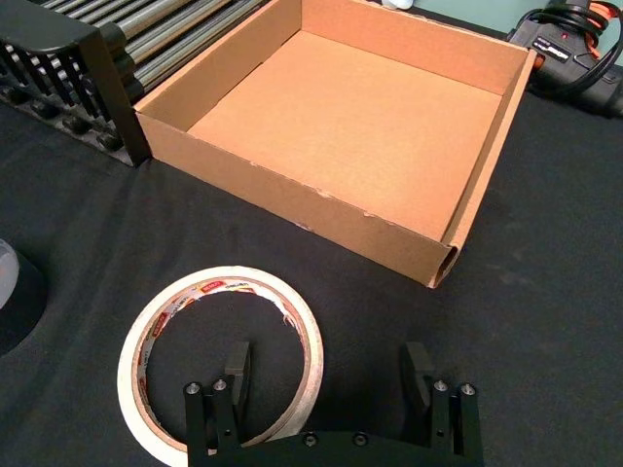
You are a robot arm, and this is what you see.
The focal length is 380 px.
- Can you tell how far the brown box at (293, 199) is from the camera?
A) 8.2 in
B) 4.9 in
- A) 8.2 in
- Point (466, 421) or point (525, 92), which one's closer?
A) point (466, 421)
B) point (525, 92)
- A) point (466, 421)
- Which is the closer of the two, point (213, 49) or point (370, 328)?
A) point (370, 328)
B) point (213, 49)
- A) point (370, 328)
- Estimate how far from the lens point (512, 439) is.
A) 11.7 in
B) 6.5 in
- B) 6.5 in
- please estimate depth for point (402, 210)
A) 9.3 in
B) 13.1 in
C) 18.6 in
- A) 9.3 in
